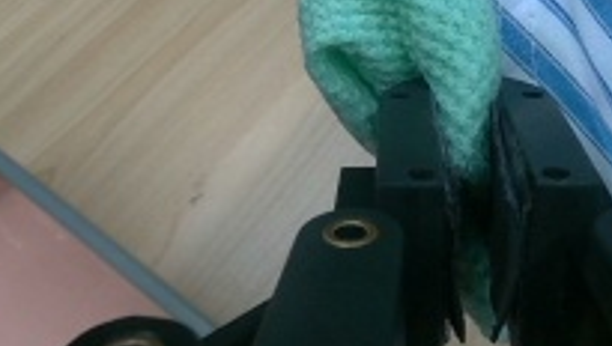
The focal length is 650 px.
How far from the camera would you say pixel column 383, row 266 is?
Roughly 0.069 m.

Less than 0.2 m between the lens and pixel column 52, row 46? Write 1 for yes and 0 for no.
0

depth from camera for pixel column 120, row 90
Roughly 0.319 m.

Could you estimate how far pixel column 204, row 61 is from the camera?
Roughly 0.316 m.

In this picture, how far from the camera is pixel column 168, row 213?
Roughly 0.286 m.

